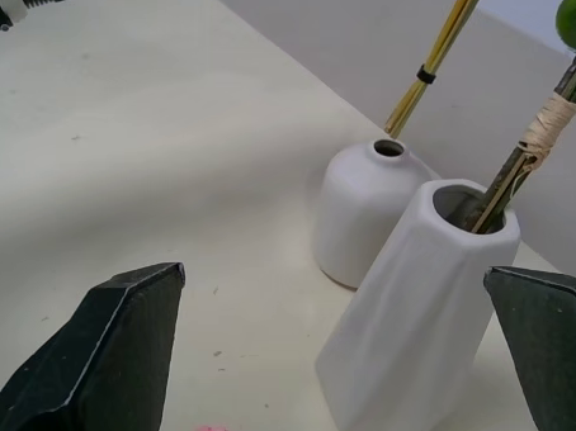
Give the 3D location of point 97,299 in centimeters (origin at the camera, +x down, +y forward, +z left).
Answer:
(1.3, 7.4, 2.8)

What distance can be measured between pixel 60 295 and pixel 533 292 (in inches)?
11.02

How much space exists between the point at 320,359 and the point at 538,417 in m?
0.190

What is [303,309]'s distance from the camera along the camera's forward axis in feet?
1.010

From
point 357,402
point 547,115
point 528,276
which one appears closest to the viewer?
point 528,276

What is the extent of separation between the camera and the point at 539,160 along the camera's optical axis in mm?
179

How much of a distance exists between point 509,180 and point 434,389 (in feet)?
0.317

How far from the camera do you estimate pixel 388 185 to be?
0.941 ft

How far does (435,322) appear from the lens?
199 mm

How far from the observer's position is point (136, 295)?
77 mm

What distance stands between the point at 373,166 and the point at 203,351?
0.469ft

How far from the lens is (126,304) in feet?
0.240

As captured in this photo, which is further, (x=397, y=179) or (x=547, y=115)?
(x=397, y=179)

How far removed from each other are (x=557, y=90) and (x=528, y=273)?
0.104 m

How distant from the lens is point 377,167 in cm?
29.1

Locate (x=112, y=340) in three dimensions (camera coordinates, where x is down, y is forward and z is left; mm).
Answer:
(17, 66, 23)

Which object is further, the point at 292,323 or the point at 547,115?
the point at 292,323

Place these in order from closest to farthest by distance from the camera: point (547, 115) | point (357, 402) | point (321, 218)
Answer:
point (547, 115) → point (357, 402) → point (321, 218)

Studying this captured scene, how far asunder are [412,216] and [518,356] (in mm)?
109

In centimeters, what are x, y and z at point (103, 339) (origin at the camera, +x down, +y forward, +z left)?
(1.6, 6.6, 2.4)

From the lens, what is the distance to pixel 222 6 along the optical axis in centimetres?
67.7

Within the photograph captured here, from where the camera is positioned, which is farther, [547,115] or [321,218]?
[321,218]

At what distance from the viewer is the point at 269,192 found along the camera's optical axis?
1.296 feet
